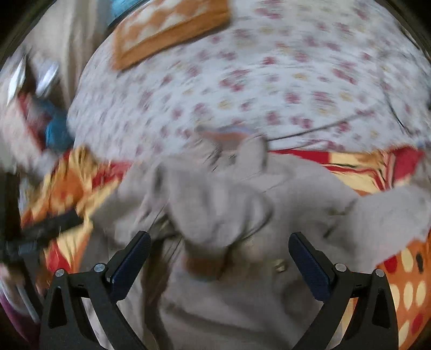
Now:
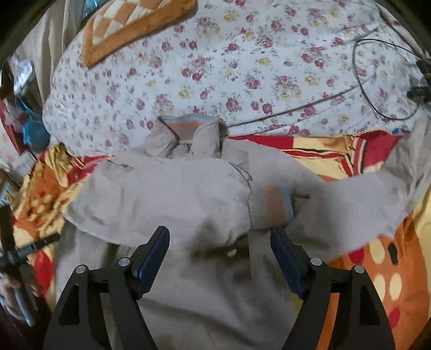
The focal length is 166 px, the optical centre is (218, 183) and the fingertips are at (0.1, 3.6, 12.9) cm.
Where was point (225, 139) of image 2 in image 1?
[269, 153]
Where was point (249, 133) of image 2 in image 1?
[289, 147]
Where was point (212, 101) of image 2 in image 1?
[253, 114]
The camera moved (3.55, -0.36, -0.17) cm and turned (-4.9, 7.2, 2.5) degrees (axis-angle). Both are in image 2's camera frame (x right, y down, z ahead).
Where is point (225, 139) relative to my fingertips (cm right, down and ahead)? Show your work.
Match in image 1: (269, 153)
Lens distortion: too large to triangulate
Estimated depth ≈ 29.8 cm
Right of the camera ≈ 1.3 cm
Down from the camera ≈ -8.1 cm
Offset = (right, down, depth) − fingertips = (1.3, -8.1, 29.8) − (0.1, 3.6, 12.9) = (1.2, -11.7, 16.9) cm
Would the fingertips close on that exact spot? no
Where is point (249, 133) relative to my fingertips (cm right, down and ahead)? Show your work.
Match in image 1: (289, 147)
Lens distortion: too large to triangulate
Estimated depth ≈ 31.0 cm
Right of the camera ≈ 6.0 cm
Down from the camera ≈ -9.9 cm
Offset = (right, down, depth) − fingertips = (6.0, -9.9, 31.0) − (0.1, 3.6, 12.9) = (5.9, -13.5, 18.1) cm
Would the fingertips close on that exact spot? no
